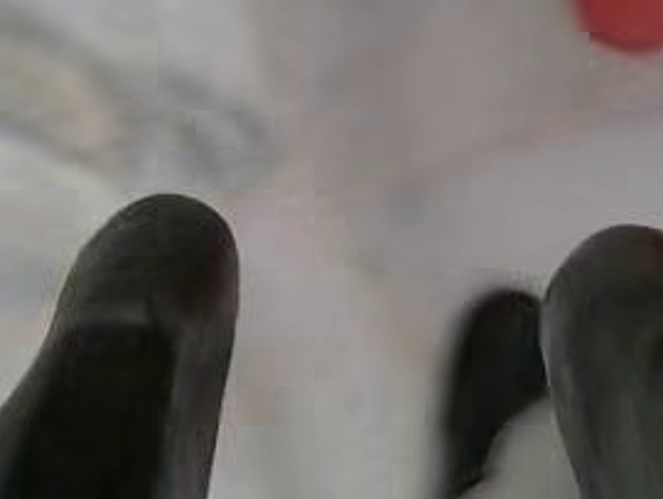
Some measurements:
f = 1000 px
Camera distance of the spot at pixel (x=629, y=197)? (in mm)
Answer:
Roughly 650 millimetres
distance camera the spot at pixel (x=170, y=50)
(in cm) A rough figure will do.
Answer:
Roughly 65 centimetres
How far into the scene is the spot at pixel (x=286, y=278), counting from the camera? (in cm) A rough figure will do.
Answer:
Roughly 65 centimetres
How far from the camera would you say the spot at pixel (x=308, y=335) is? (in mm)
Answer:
Roughly 647 millimetres
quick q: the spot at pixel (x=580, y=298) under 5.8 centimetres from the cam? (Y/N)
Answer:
N
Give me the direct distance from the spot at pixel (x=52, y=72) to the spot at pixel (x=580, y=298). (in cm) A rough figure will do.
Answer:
Roughly 60 centimetres
